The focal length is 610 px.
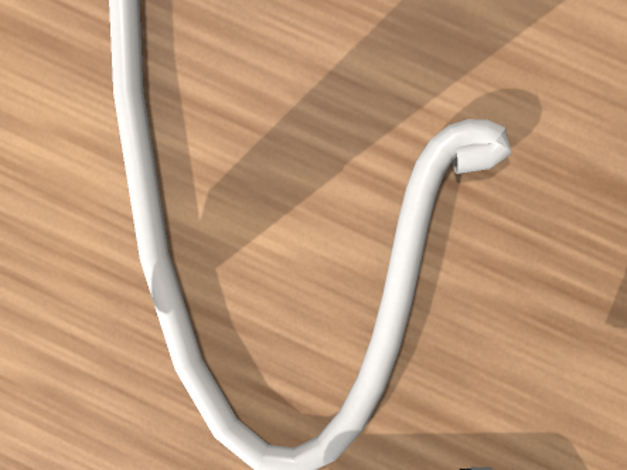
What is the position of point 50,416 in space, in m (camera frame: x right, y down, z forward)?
(-0.055, 0.038, 0.124)

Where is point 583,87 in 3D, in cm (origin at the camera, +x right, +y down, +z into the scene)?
(5.1, -2.8, 11.8)

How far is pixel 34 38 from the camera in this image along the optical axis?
0.407 feet

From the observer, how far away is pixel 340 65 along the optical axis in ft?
0.396

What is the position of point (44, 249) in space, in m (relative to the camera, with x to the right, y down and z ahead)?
(-0.055, 0.003, 0.124)

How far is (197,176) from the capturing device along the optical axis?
0.402 feet

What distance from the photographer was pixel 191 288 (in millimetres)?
123

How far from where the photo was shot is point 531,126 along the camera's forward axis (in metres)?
0.119

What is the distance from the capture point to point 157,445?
123 millimetres

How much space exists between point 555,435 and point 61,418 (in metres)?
0.100

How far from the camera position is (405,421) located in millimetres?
120

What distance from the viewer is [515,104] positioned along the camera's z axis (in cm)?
11.9

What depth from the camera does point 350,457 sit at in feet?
0.396
